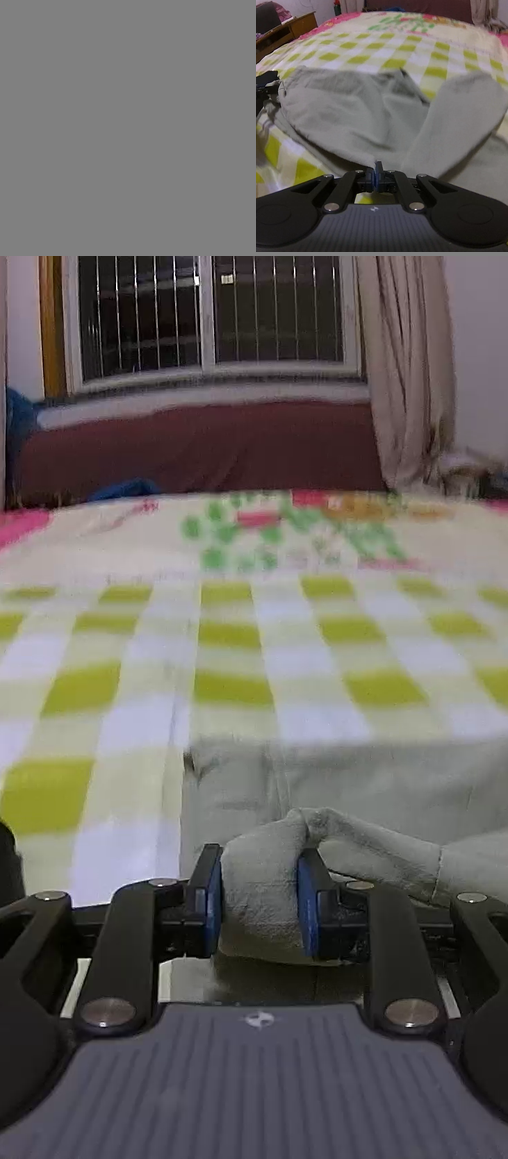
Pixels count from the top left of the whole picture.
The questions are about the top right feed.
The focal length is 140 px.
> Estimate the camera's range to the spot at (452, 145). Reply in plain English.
The camera is separated from the spot at (452, 145) by 7.2 inches.
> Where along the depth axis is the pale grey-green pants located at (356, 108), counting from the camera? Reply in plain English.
The distance from the camera to the pale grey-green pants located at (356, 108) is 9.5 inches.
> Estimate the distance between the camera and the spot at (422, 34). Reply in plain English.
The spot at (422, 34) lies at roughly 19.7 inches from the camera.
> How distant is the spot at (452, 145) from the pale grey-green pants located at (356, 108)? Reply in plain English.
Straight-line distance, the pale grey-green pants located at (356, 108) to the spot at (452, 145): 6.4 inches.
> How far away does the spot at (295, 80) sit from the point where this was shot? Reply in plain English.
Looking through the camera, the spot at (295, 80) is about 12.0 inches away.
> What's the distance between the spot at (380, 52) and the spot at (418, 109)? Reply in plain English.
The straight-line distance between the spot at (380, 52) and the spot at (418, 109) is 10.6 inches.
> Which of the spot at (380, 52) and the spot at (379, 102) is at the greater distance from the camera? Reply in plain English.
Ranking the spot at (380, 52) and the spot at (379, 102) by depth, the farther comes out as the spot at (380, 52).
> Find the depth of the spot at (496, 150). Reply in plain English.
The spot at (496, 150) lies at roughly 6.9 inches from the camera.
